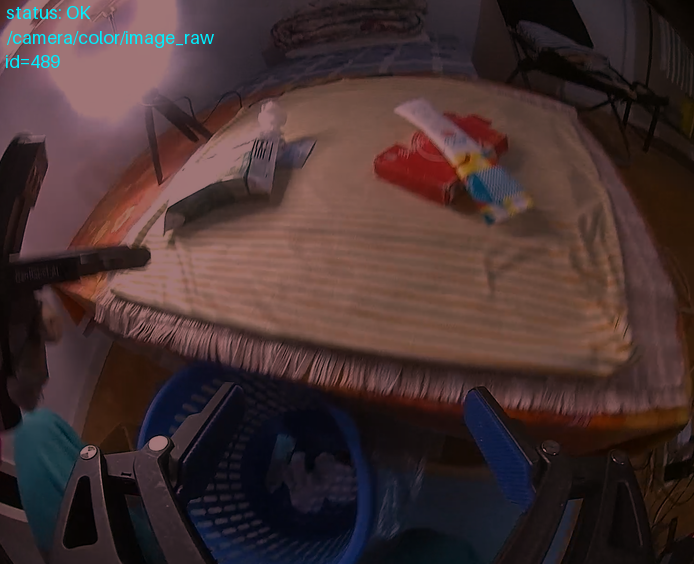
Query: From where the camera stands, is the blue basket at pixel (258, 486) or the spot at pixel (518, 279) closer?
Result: spot at pixel (518, 279)
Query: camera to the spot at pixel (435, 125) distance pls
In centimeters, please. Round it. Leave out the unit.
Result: 24
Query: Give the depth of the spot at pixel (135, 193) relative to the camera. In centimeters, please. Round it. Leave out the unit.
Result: 46
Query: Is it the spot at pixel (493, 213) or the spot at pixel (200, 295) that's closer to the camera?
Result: spot at pixel (493, 213)
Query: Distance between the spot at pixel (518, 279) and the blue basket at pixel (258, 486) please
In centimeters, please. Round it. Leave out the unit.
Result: 46
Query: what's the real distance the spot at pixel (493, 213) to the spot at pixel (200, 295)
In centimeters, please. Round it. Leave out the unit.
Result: 24
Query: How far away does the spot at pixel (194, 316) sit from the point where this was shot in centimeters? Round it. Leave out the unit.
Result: 21
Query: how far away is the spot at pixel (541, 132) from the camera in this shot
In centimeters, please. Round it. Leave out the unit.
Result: 27
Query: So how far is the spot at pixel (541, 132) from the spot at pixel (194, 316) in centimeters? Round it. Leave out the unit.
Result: 45
